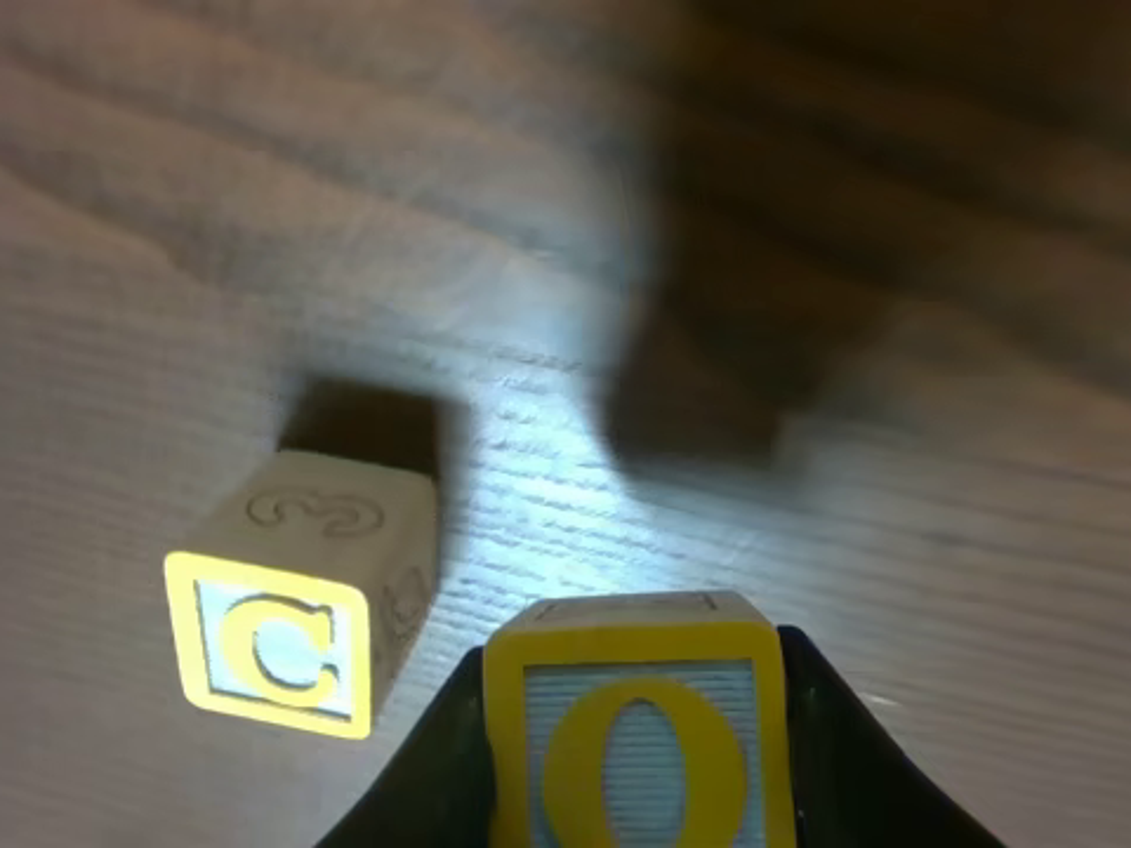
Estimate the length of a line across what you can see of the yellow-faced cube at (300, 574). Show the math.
Real size ~ 4.2 cm
Edge pixels: (271, 722), (324, 454)
Apparent size = sqrt((324 - 271)**2 + (722 - 454)**2) = 273 px
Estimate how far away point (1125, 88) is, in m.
0.093
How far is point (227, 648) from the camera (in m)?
0.111
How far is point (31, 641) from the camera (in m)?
0.160
